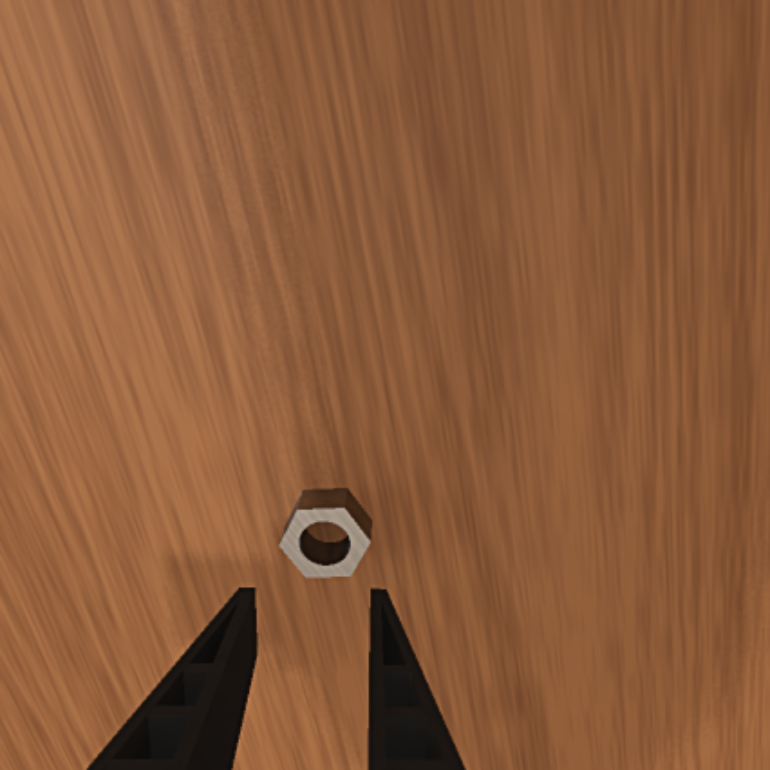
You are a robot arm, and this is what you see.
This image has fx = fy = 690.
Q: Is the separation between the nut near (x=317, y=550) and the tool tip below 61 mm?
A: yes
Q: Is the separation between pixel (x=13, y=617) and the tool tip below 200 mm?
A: yes
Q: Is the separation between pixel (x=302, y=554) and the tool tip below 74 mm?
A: yes
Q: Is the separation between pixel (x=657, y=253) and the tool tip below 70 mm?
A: no
